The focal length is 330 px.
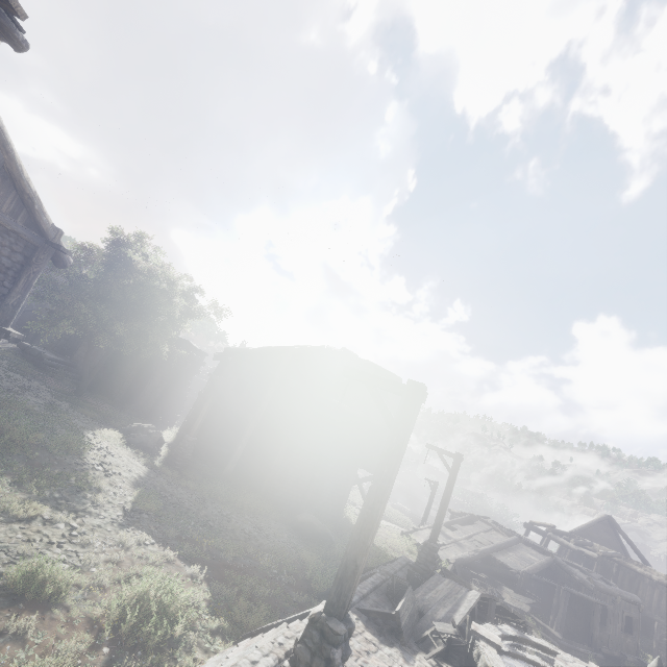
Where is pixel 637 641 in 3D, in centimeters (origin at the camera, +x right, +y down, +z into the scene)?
(1775, 1799, 1948)

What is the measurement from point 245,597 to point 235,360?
14.0 m

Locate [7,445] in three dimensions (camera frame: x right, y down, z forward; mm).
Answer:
(-10590, 3643, 10844)

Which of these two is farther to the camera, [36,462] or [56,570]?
[36,462]

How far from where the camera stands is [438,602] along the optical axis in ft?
29.9

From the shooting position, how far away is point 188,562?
9734 mm

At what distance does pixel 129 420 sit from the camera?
22062 mm

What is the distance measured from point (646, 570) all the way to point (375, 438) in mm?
25676

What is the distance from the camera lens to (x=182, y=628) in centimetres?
694

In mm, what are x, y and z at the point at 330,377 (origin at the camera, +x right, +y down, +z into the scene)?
(-148, 2515, 18938)

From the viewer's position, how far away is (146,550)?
938 cm

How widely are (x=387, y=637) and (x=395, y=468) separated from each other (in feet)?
16.8

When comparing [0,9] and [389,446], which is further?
[0,9]

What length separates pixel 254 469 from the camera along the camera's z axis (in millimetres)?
21344

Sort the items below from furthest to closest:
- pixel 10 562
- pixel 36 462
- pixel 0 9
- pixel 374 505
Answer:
pixel 36 462
pixel 10 562
pixel 0 9
pixel 374 505

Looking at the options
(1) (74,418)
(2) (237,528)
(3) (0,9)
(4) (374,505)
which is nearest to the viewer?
(4) (374,505)

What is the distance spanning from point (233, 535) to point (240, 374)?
396 inches

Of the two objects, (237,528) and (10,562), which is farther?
(237,528)

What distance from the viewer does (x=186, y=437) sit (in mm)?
18031

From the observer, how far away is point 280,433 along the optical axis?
2061 cm

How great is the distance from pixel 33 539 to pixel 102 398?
19.8 m

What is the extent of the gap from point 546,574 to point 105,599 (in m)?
24.6

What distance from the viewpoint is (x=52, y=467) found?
11.1 meters
